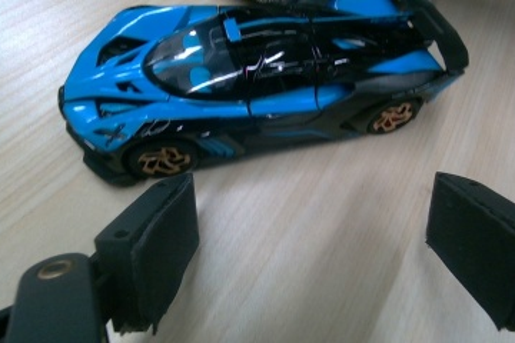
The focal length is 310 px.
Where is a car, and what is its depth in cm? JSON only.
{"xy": [251, 79], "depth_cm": 10.7}
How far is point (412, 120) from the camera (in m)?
0.143
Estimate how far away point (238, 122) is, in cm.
10.4
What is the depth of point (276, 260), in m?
0.105
